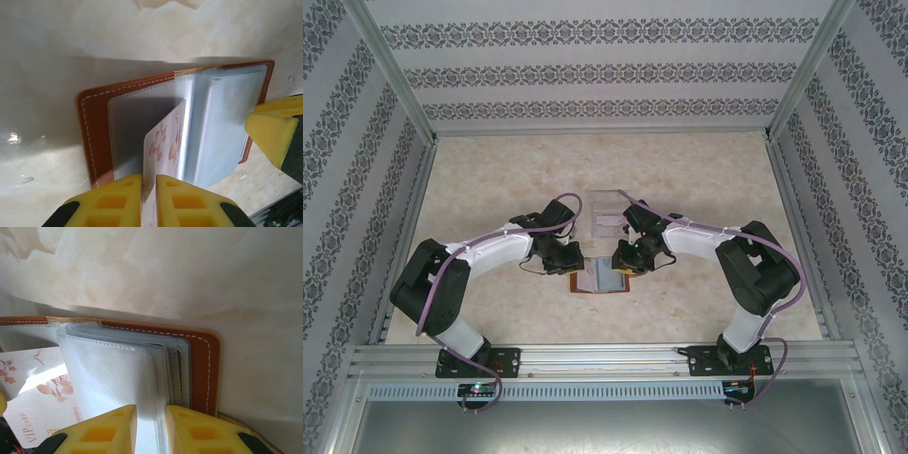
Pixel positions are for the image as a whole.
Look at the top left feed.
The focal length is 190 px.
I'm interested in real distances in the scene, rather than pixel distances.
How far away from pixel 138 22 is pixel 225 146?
0.369ft

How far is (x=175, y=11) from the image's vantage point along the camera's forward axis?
0.100 m

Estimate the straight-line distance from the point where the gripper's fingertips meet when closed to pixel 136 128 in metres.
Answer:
0.032

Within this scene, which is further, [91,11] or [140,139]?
[140,139]

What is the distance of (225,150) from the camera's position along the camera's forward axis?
0.150 meters

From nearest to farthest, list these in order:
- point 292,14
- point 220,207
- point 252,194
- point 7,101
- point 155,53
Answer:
point 220,207 → point 7,101 → point 155,53 → point 292,14 → point 252,194

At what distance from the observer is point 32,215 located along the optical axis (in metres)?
0.113

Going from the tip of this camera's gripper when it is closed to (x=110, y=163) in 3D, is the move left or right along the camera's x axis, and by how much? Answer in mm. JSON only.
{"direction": "left", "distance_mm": 23}

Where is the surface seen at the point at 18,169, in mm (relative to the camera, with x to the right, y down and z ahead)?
(-69, 29, 97)

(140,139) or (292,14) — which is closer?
(140,139)

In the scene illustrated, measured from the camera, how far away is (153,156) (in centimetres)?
8.8

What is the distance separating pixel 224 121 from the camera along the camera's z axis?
133mm

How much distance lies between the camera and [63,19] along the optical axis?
0.080m

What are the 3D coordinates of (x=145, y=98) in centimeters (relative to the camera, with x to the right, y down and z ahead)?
(-0.2, -0.9, 10.5)

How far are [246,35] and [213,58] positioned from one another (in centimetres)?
3.1

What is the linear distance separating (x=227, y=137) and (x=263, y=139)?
0.025m

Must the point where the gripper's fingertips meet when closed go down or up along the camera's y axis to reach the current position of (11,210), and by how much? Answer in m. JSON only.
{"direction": "down", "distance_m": 0.020}

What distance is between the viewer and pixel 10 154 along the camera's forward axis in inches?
3.64

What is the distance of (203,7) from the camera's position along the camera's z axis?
0.350ft

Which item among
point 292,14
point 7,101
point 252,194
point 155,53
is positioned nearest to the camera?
point 7,101

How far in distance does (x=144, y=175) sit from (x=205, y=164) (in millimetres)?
77

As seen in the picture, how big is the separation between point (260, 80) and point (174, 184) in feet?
0.353

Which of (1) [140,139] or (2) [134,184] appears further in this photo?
(1) [140,139]

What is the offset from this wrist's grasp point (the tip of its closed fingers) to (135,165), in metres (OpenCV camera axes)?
(-0.009, -0.002, 0.027)

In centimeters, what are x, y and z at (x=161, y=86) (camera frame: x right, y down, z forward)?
(0.8, -1.7, 10.7)

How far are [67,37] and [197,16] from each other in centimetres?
7.3

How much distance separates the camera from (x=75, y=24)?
3.25 inches
